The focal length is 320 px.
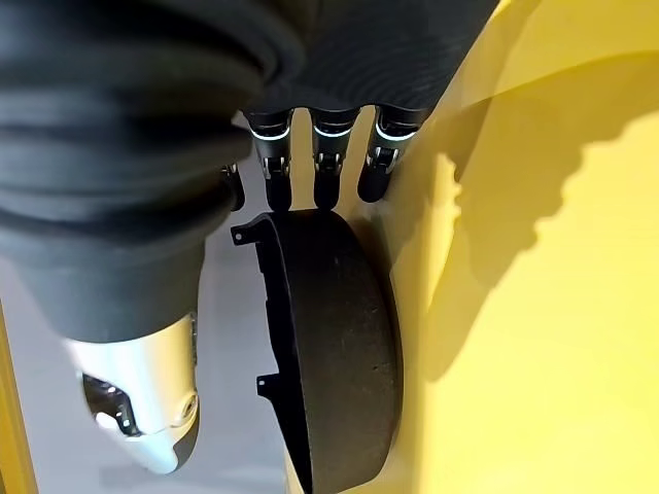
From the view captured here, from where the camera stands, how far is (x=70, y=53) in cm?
3.7

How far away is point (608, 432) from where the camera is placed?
103 mm

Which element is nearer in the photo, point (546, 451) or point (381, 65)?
point (381, 65)

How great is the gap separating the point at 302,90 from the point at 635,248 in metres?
0.11

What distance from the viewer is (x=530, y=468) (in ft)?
0.39

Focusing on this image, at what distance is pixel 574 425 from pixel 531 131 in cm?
9.9

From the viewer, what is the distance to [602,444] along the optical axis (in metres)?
0.10

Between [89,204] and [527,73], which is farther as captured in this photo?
[527,73]

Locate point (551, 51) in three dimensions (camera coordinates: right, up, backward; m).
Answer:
(0.077, 0.068, -0.105)

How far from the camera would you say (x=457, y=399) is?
0.14m

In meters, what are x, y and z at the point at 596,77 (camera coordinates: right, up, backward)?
(0.084, 0.055, -0.095)

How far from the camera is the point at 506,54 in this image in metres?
0.11

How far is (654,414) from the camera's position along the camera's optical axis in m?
0.10

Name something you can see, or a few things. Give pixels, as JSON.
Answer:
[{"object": "dark curved shell", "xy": [340, 349]}]

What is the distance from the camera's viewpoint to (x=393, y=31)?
0.207 ft

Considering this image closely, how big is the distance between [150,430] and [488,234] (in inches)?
5.11

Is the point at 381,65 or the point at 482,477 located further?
the point at 482,477

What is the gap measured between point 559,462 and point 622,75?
12.4 cm
